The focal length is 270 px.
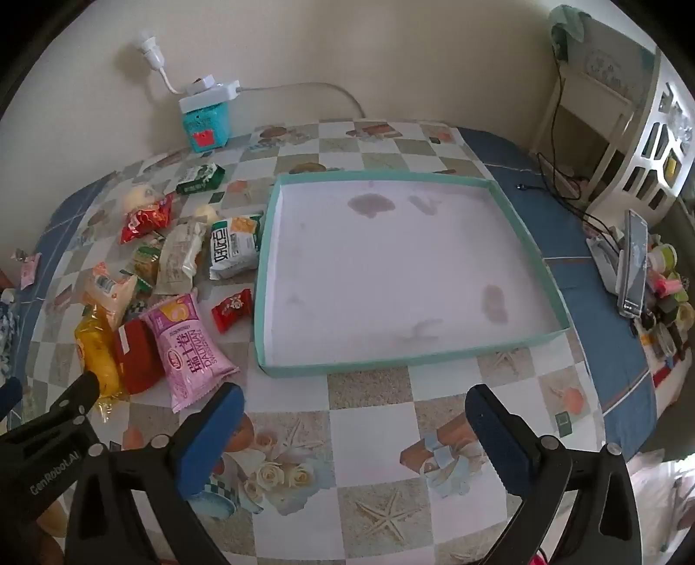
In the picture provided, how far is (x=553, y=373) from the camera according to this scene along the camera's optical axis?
8.27 inches

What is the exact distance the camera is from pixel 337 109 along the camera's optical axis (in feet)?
1.420

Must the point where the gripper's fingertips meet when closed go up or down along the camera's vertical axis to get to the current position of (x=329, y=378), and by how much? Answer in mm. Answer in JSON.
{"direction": "down", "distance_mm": 21}

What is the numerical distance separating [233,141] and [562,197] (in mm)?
655

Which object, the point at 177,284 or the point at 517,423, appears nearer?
the point at 517,423

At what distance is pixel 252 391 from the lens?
0.198 m

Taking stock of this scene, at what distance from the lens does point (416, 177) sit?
1.006ft

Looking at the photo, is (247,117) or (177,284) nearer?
(177,284)

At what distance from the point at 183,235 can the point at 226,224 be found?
0.051 m

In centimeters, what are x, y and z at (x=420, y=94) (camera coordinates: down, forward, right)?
(-43.8, 41.2, 14.1)

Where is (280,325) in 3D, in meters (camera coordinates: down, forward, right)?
(0.016, 0.224, -0.061)

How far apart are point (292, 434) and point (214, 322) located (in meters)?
0.124

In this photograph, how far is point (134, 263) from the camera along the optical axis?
0.231 m

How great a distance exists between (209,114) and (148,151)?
0.750 ft

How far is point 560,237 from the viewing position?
0.311 metres

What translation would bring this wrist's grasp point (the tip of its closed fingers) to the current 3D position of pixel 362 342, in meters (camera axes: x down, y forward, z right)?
(-0.007, 0.091, 0.007)

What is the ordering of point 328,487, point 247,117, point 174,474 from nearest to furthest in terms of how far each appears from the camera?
point 174,474 < point 328,487 < point 247,117

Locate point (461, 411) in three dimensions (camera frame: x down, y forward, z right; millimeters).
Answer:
(86, 194, 89)

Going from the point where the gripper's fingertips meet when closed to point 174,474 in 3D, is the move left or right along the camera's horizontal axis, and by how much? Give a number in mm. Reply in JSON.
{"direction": "left", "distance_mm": 52}

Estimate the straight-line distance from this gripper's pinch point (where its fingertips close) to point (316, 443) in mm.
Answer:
87

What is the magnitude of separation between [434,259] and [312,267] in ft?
0.410

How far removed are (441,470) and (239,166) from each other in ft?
1.523

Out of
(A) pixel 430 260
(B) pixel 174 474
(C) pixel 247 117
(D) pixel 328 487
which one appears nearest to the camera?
(B) pixel 174 474

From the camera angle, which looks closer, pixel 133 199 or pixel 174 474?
pixel 174 474

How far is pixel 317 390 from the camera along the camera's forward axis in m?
0.201

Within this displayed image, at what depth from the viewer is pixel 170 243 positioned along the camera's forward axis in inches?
9.35

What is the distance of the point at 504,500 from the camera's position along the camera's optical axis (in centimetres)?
14.8
